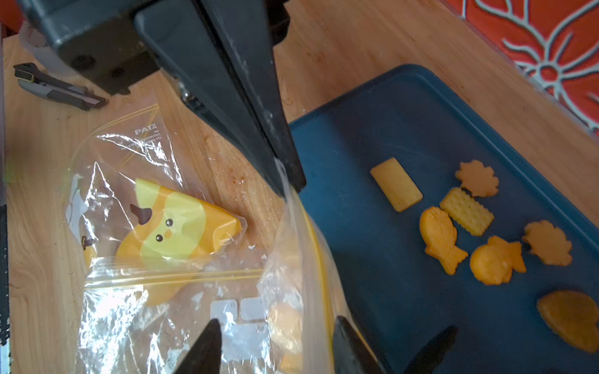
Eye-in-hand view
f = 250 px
Q: Measure the spot at pixel (370, 296) to the spot at pixel (285, 181), straight line. In cm, please.
A: I get 20.5 centimeters.
Q: Measure the spot at pixel (560, 33) to the spot at pixel (143, 272), straight line. In cm, please.
A: I get 59.0 centimeters.
Q: Measure the spot at pixel (547, 120) to the spot at pixel (282, 119), straight line. In cm, please.
A: I get 43.3 centimeters.
Q: How far is the spot at pixel (143, 272) beyond the spot at pixel (285, 181) as seen from the camera in cm?
A: 12.8 centimeters farther.
Q: Which is closer to where the photo was taken from, the spot at pixel (560, 33) or the spot at pixel (282, 119)?
A: The spot at pixel (282, 119) sits closer.
Q: Estimate the camera's range to the spot at pixel (547, 120). In cm, please.
A: Looks like 36.6 centimeters.
